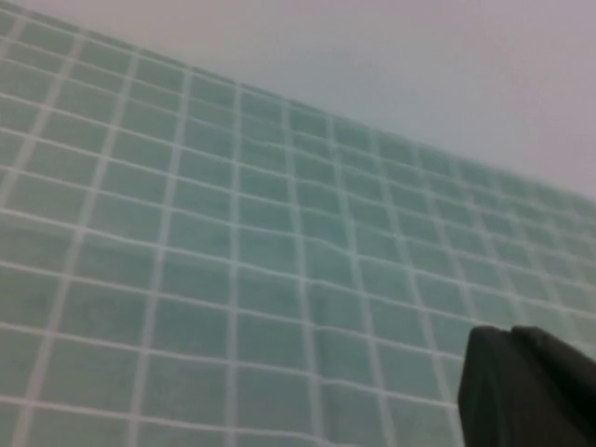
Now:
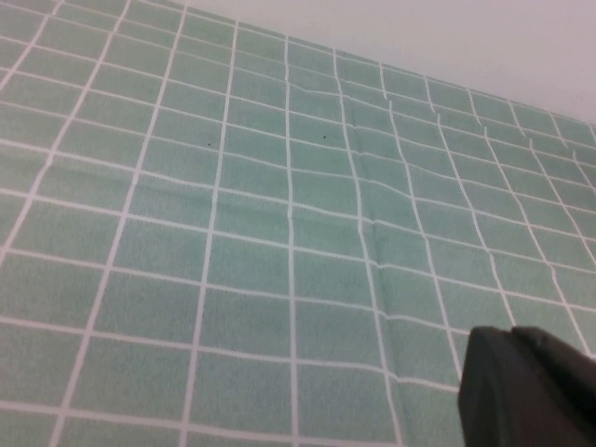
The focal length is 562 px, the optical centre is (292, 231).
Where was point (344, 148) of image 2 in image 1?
[290, 203]
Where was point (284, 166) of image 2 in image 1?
[230, 222]
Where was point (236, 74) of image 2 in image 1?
[186, 122]
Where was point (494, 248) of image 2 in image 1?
[430, 307]
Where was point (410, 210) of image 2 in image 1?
[351, 269]
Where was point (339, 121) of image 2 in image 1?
[286, 174]
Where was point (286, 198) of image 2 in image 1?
[231, 258]
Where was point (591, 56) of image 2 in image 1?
[528, 117]
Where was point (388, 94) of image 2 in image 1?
[337, 146]
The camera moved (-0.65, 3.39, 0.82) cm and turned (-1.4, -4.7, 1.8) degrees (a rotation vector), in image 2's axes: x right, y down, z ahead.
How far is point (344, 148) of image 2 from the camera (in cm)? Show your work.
Same point in image 1: (290, 203)
Lens distortion: small
Corrected for the turn = (290, 203) rotated by (1.4, 4.7, -1.8) degrees = (335, 188)
Shift in y = 188 − 148 = 40 px
Pixels from centre = 188 − 231 = -43 px
Depth = (focal length × move down − pixels from centre × move ahead) ÷ shift = (562 × 3.39 − (-43) × 0.82) ÷ 40 = (1905.18 − (-35.26)) ÷ 40 = 1940.44 ÷ 40 = 48.5 cm
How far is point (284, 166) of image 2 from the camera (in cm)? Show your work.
Same point in image 1: (230, 222)
Lens distortion: small
Corrected for the turn = (230, 222) rotated by (1.4, 4.7, -1.8) degrees = (276, 210)
Shift in y = 210 − 166 = 44 px
Pixels from centre = 210 − 231 = -21 px
Depth = (focal length × move down − pixels from centre × move ahead) ÷ shift = (562 × 3.39 − (-21) × 0.82) ÷ 44 = (1905.18 − (-17.22)) ÷ 44 = 1922.4 ÷ 44 = 43.7 cm
